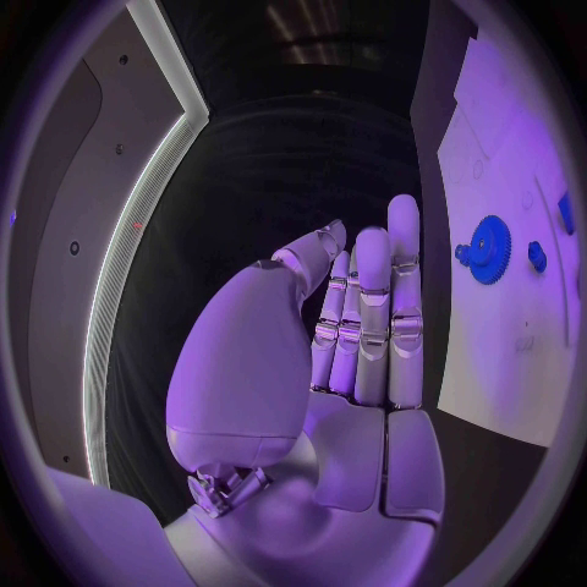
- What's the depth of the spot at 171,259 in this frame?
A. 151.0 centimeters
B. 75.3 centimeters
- B
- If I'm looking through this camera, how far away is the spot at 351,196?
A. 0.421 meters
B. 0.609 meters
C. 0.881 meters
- B
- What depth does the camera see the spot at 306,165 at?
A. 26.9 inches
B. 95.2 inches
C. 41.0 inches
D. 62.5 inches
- A
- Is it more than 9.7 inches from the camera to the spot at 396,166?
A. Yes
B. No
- A
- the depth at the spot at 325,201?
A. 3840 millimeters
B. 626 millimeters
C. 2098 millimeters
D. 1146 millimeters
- B
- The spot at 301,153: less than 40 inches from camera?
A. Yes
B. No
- A
